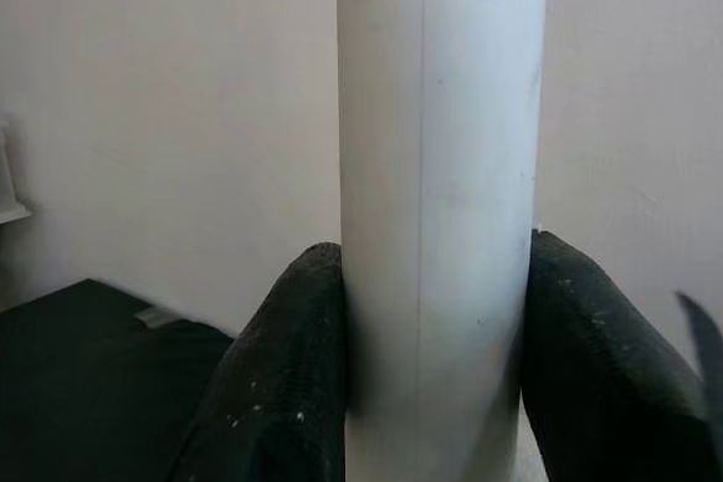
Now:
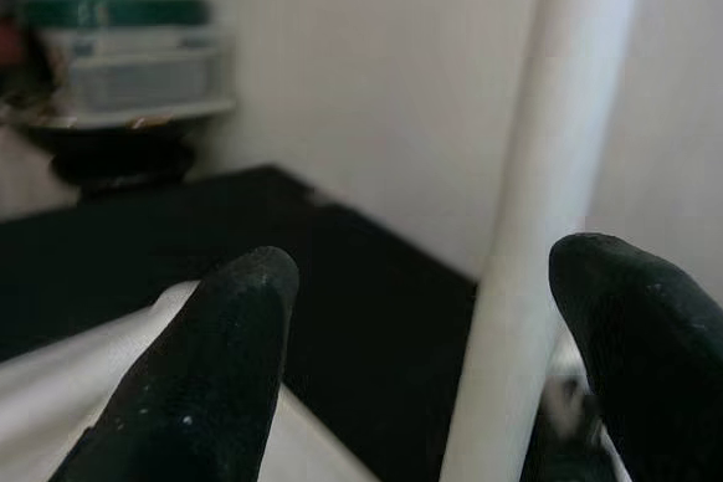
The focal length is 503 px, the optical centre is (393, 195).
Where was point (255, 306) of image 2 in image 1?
on the gripper
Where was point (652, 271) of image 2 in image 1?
on the gripper
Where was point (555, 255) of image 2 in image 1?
on the gripper
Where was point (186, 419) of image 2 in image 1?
on the gripper
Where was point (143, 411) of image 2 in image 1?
on the gripper
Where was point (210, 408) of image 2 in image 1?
on the gripper
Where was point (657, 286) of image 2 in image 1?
on the gripper
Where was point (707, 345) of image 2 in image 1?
on the gripper
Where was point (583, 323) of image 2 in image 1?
on the gripper
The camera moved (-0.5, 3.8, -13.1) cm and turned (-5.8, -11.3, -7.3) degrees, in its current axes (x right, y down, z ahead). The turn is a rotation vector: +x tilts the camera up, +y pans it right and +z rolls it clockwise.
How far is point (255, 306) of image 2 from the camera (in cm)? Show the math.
In image 1: it moves with the camera, so can't triangulate
Estimated depth ~ 7.8 cm
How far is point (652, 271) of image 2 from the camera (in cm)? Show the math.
In image 1: it moves with the camera, so can't triangulate
Estimated depth ~ 7.5 cm
